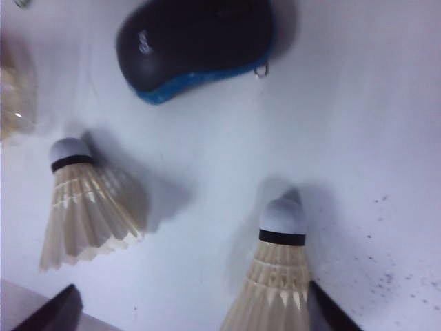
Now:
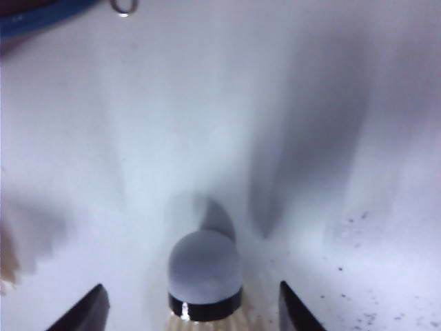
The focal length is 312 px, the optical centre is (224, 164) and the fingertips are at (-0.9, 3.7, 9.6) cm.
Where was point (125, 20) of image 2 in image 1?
[260, 80]
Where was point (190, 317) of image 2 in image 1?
[274, 242]
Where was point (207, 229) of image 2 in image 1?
[285, 198]
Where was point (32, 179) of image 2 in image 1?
[178, 164]
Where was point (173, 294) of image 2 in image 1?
[263, 228]
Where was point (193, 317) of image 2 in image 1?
[275, 242]
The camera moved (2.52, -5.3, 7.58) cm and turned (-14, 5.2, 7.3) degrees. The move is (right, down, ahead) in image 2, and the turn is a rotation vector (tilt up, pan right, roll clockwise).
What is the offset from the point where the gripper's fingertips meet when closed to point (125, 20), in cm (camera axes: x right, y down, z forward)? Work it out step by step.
Same point in image 1: (260, 80)
Lens distortion: small
With the camera's turn undone = (260, 80) rotated by (14, -5.2, -7.3) degrees = (217, -11)
Disparity in x = 217 - 125 = 92 px
Pixels from centre = 217 - 224 = -7 px
Depth = (focal length · move right - pixels from centre · move ahead) / disparity = (312 · 2.52 - (-7) · 7.58) / 92 = (786.24 - (-53.06)) / 92 = 839.3 / 92 = 9.1 cm
Right of the camera = (x - centre x) · depth / focal length = (125 - 224) · 9.1 / 312 = -2.9 cm
Down from the camera = (y - centre y) · depth / focal length = (20 - 164) · 9.1 / 312 = -4.2 cm
Offset = (right, down, depth) - fingertips = (-2.9, -4.2, 9.1) - (-0.9, 3.7, 9.6) = (-2.0, -7.9, -0.5) cm
If I closed now, would that point be between the fingertips? no
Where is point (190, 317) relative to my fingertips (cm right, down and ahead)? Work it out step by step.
Same point in image 1: (274, 242)
Lens distortion: small
With the camera's turn undone = (274, 242) rotated by (14, -5.2, -7.3) degrees = (249, 159)
Disparity in y = 159 - 317 = -158 px
Pixels from centre = 159 - 164 = -5 px
Depth = (focal length · move down - pixels from centre · move ahead) / disparity = (312 · (-5.3) - (-5) · 7.58) / (-158) = (-1653.6 - (-37.9)) / (-158) = -1615.7 / (-158) = 10.2 cm
Right of the camera = (x - centre x) · depth / focal length = (190 - 224) · 10.2 / 312 = -1.1 cm
Down from the camera = (y - centre y) · depth / focal length = (317 - 164) · 10.2 / 312 = 5.0 cm
Offset = (right, down, depth) - fingertips = (-1.1, 5.0, 10.2) - (-0.9, 3.7, 9.6) = (-0.2, 1.3, 0.6) cm
If I closed now, would that point be between the fingertips? maybe
